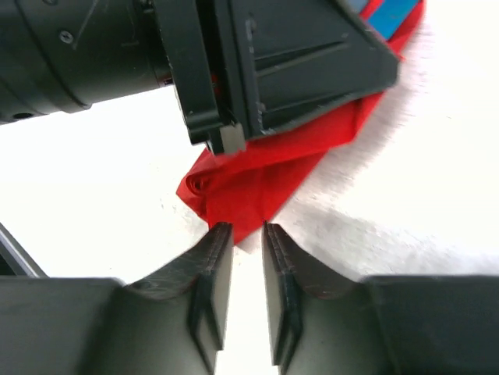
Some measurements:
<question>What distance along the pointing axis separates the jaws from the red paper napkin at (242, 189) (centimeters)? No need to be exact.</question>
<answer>4 cm</answer>
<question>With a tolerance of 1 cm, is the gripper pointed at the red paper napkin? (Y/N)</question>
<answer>N</answer>
